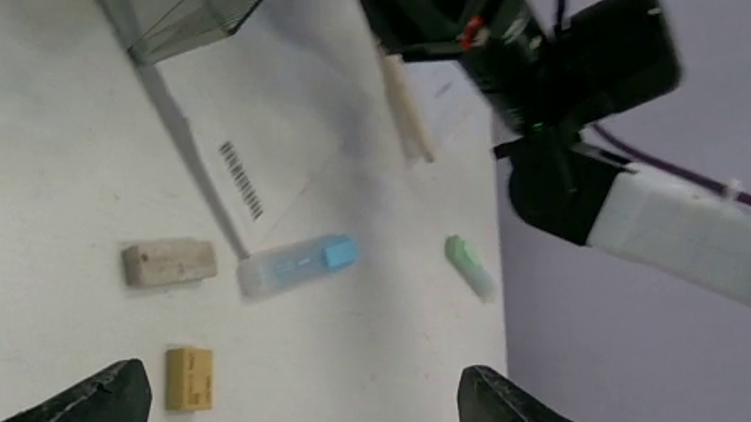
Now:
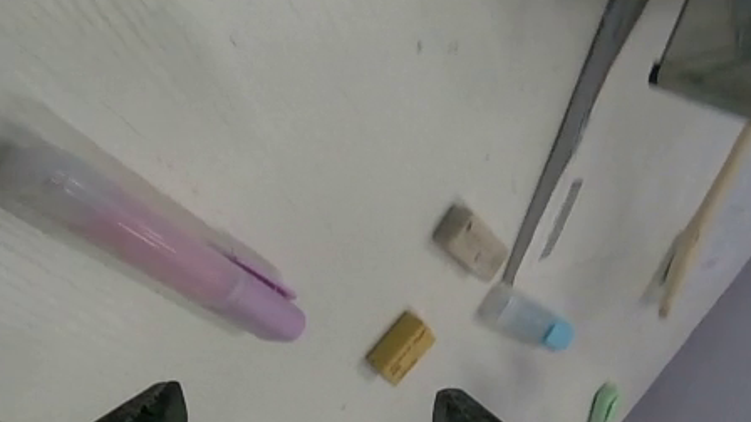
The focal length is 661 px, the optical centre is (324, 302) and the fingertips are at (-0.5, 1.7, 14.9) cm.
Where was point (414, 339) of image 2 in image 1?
[188, 365]
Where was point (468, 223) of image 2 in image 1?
[142, 255]
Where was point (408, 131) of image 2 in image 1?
[10, 243]
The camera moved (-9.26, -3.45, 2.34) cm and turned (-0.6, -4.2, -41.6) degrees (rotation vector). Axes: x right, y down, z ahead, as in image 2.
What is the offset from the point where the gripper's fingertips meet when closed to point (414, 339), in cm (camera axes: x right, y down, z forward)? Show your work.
In image 1: (188, 365)
Lens distortion: small
Without the rotation = (188, 365) rotated by (0.6, 4.2, 41.6) degrees = (229, 270)
Shift in x = 229 − 414 = -185 px
Pixels from centre = 229 − 324 = -95 px
Depth = (focal length × move right − pixels from centre × move ahead) / shift = (661 × (-9.26) − (-95) × 2.34) / (-185) = (-6120.86 − (-222.3)) / (-185) = -5898.56 / (-185) = 31.9 cm
Right of the camera = (x − centre x) × depth / focal length = (414 − 324) × 31.9 / 661 = 4.3 cm
Down from the camera = (y − centre y) × depth / focal length = (339 − 302) × 31.9 / 661 = 1.8 cm
From the fingertips = (right, down, depth) − fingertips = (4.3, 1.8, 31.9) − (-0.5, 1.7, 14.9) = (4.8, 0.1, 17.0) cm
Would the fingertips close on that exact spot? no
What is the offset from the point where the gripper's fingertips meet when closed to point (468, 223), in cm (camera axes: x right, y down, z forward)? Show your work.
In image 1: (142, 255)
Lens distortion: small
Without the rotation = (142, 255) rotated by (0.6, 4.2, 41.6) degrees = (267, 158)
Shift in x = 267 − 468 = -201 px
Pixels from centre = 267 − 324 = -57 px
Depth = (focal length × move right − pixels from centre × move ahead) / shift = (661 × (-9.26) − (-57) × 2.34) / (-201) = (-6120.86 − (-133.38)) / (-201) = -5987.48 / (-201) = 29.8 cm
Right of the camera = (x − centre x) × depth / focal length = (468 − 324) × 29.8 / 661 = 6.5 cm
Down from the camera = (y − centre y) × depth / focal length = (223 − 302) × 29.8 / 661 = -3.6 cm
From the fingertips = (right, down, depth) − fingertips = (6.5, -3.6, 29.8) − (-0.5, 1.7, 14.9) = (7.0, -5.3, 14.9) cm
Would the fingertips close on that exact spot? no
